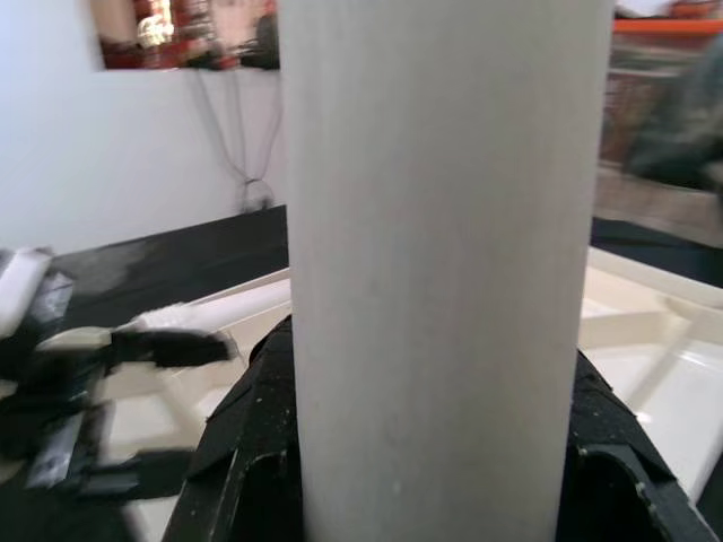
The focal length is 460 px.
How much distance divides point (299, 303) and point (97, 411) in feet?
0.645

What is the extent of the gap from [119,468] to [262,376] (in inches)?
5.94

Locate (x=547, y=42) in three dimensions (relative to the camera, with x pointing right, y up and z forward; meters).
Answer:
(0.019, 0.023, 0.047)

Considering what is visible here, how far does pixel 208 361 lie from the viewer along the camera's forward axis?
26.7cm

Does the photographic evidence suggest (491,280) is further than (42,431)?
No

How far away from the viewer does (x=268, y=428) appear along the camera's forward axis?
0.203 feet

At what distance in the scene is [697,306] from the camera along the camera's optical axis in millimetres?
366

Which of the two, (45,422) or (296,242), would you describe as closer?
(296,242)

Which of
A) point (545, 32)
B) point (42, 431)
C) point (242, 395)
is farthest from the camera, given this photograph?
point (42, 431)

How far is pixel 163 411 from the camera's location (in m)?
0.283

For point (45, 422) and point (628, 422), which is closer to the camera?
point (628, 422)

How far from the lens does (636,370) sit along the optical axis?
0.323m

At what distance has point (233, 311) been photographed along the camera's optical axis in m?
0.353

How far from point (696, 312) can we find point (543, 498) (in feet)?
1.278

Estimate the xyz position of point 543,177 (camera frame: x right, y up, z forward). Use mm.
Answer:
(20, 10, 51)

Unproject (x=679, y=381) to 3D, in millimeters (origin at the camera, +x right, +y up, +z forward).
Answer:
(214, -78, 306)

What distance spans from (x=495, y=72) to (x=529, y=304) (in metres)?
0.026

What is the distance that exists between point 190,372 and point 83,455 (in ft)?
0.371

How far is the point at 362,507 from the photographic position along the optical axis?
0.055m

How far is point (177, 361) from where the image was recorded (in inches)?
10.22

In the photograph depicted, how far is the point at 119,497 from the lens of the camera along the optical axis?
176 millimetres

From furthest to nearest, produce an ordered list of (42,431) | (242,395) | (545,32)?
(42,431) → (242,395) → (545,32)

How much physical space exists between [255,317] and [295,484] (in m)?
0.306
